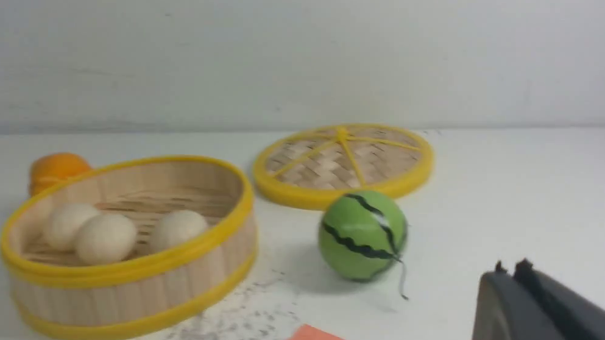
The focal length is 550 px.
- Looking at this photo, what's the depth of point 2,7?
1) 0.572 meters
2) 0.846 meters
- 2
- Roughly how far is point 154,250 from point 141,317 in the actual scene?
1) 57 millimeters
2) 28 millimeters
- 1
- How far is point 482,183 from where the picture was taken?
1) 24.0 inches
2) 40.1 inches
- 1
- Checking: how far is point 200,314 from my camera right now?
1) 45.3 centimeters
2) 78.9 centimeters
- 1
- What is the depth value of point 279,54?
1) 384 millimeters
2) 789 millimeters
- 2
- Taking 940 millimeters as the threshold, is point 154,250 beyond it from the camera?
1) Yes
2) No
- 2
